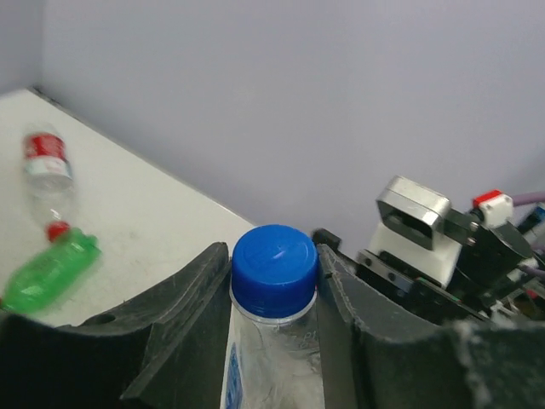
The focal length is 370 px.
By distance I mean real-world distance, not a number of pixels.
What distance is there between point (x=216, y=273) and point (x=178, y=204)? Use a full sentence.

The 3D distance between point (x=216, y=273) and point (x=178, y=204) comes to 637 mm.

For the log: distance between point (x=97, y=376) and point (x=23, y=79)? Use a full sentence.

The Euclidean distance from point (x=97, y=376) to point (x=23, y=79) measures 906 mm.

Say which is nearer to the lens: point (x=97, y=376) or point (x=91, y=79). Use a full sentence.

From the camera's viewpoint, the closer of point (x=97, y=376) and point (x=91, y=79) is point (x=97, y=376).

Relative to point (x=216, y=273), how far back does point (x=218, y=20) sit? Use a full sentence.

The distance from the camera to point (x=218, y=20) exceeds that to point (x=216, y=273) by 527 mm.

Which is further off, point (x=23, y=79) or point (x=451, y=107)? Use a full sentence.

Between point (x=23, y=79) and point (x=451, y=107), the more distant from the lens is point (x=23, y=79).

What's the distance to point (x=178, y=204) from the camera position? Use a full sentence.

The image puts point (x=178, y=204) at a depth of 728 mm.

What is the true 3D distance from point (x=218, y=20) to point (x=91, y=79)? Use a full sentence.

As the crow flies, point (x=218, y=20) to point (x=91, y=79) is 318 mm.

